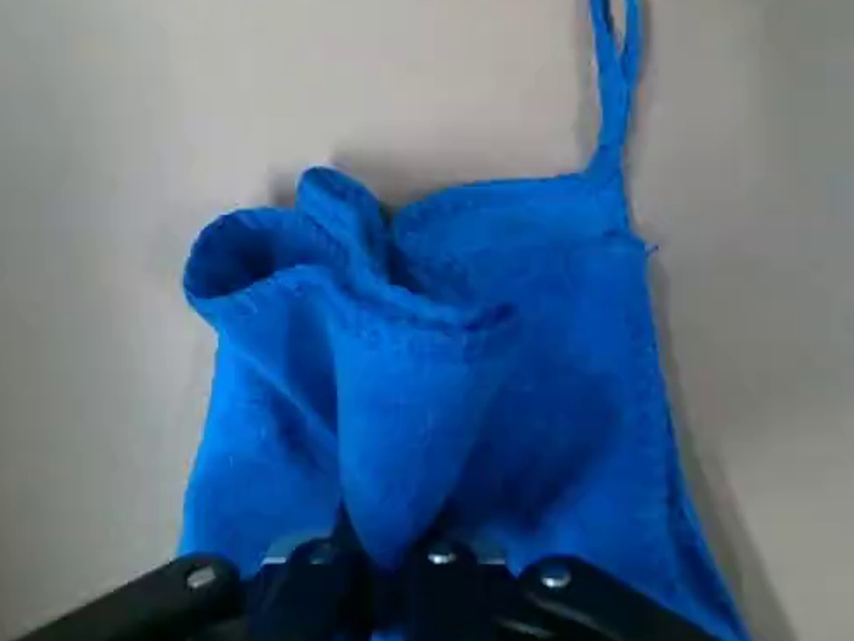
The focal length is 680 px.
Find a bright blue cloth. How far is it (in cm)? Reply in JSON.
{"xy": [447, 357], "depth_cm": 13.1}
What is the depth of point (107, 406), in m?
0.169
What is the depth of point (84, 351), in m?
0.168
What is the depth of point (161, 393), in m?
0.166
